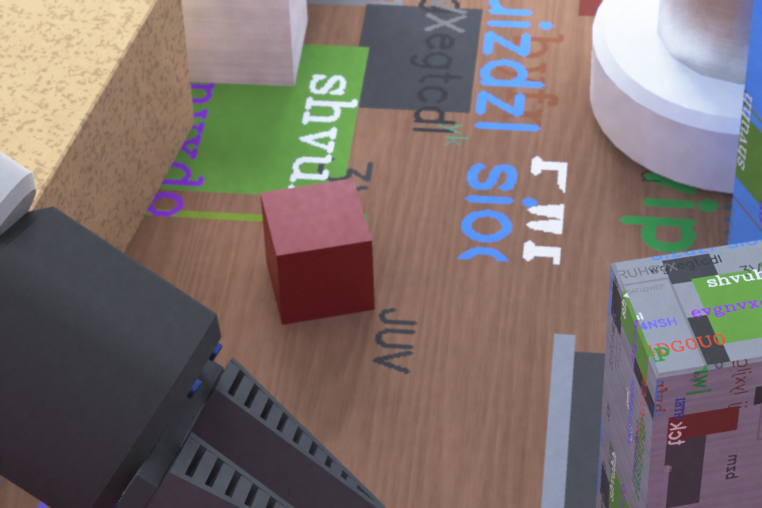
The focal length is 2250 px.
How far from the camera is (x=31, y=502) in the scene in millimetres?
708

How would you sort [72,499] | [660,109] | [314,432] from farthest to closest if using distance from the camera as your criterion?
1. [660,109]
2. [314,432]
3. [72,499]

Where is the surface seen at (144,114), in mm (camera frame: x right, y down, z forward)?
(-83, -49, 785)

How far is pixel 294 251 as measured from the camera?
0.74 metres

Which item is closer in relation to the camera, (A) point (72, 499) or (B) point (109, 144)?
(A) point (72, 499)

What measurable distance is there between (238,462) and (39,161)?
0.555ft

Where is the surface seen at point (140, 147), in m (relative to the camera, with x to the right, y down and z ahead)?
(-0.084, -0.037, 0.787)

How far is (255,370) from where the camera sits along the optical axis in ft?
2.45

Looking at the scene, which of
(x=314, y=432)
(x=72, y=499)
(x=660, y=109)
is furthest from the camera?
(x=660, y=109)

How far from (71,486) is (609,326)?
0.13 m

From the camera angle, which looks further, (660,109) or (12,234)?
(660,109)

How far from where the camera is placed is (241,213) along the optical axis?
0.81 m

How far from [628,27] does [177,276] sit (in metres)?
0.19

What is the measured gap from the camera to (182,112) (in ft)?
2.71

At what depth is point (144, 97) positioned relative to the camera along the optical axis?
2.569ft

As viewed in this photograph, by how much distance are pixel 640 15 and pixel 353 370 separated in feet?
0.60

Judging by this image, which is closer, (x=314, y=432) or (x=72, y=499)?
(x=72, y=499)

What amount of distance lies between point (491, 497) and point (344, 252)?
9.9 centimetres

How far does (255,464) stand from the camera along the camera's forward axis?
587 millimetres

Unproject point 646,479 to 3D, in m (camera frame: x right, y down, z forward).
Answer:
(0.062, 0.053, 0.525)

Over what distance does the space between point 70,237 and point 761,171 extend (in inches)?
9.54

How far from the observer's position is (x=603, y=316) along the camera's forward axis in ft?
2.50

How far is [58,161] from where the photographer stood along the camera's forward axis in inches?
28.19
